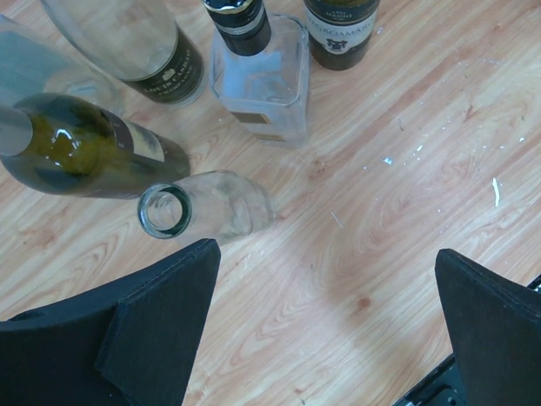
Question: With y measured upward from the image's bottom edge, which of the dark bottle at <340, 10> or the labelled bottle at <73, 152> comes first when sorting by y descending?
Answer: the dark bottle

Question: For the labelled bottle at <73, 152> to have a smaller x coordinate than the dark bottle at <340, 10>, which way must the x-axis increase across the image: right or left?
Answer: right

Question: For a viewer looking at a mirror reflection of this photo, which item sits on the right-hand side, the dark bottle at <340, 10> or the labelled bottle at <73, 152>?
Answer: the labelled bottle

